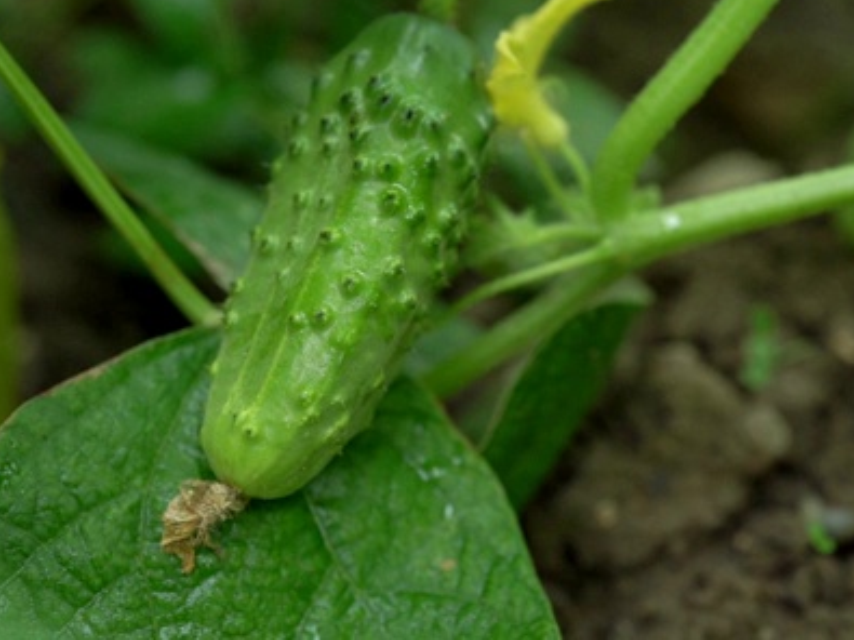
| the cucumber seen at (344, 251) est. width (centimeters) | 3.5 |
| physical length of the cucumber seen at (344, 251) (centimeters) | 9.5 |
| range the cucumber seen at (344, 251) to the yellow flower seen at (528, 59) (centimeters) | 6.8 |
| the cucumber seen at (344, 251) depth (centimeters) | 40.7 |
